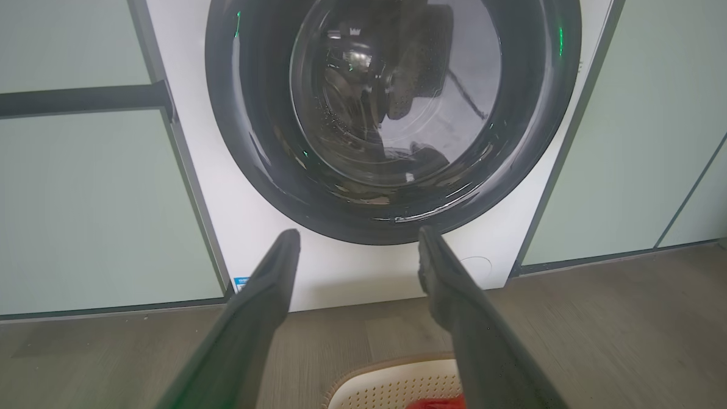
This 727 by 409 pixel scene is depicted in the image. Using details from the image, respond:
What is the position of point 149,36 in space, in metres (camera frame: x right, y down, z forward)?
(-0.255, -0.200, 0.343)

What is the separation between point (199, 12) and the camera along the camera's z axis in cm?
33.3

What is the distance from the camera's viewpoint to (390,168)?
48.6 cm

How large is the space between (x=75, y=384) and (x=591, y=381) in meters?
0.978

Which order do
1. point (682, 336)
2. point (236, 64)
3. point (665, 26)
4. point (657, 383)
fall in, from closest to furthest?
point (236, 64)
point (665, 26)
point (657, 383)
point (682, 336)

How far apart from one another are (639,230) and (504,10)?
0.685 meters

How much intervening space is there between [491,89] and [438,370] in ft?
1.373

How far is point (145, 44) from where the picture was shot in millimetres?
348

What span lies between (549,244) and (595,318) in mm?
203

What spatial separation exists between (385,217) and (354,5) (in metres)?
0.304

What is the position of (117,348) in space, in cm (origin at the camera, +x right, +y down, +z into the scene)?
(-50.8, 29.8, 60.5)

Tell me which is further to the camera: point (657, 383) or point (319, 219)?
point (657, 383)

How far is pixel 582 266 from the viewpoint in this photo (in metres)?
0.802

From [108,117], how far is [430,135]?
453mm

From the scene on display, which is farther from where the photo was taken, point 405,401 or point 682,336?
point 682,336

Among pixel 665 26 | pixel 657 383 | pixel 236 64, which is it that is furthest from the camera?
pixel 657 383

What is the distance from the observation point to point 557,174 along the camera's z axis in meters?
0.560

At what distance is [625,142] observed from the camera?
1.810 feet

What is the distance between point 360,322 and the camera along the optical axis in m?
0.657

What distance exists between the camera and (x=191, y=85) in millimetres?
376

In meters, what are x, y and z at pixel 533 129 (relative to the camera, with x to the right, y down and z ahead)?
(0.257, -0.114, 0.443)

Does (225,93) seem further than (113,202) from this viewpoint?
No

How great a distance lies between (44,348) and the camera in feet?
1.956
